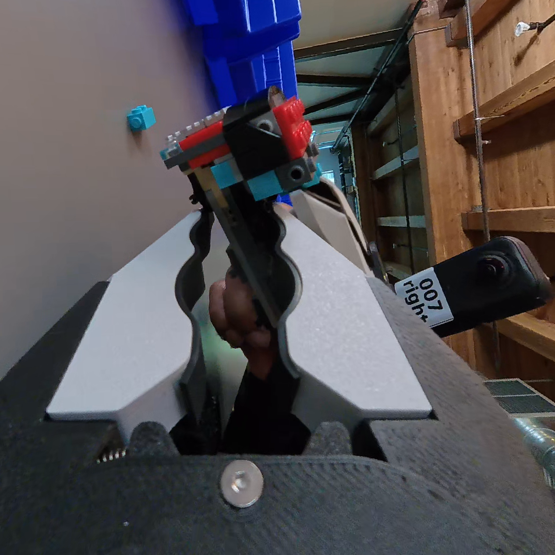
Please compare point (47, 335) and point (125, 62) and say which is nearer to the camera.
=> Point (47, 335)
Is the camera more than 16 cm away from point (326, 347)? (Y/N)
=> N
In this photo, does point (50, 100) lie less than 23 cm from the point the shot was taken from? (Y/N)
=> Y
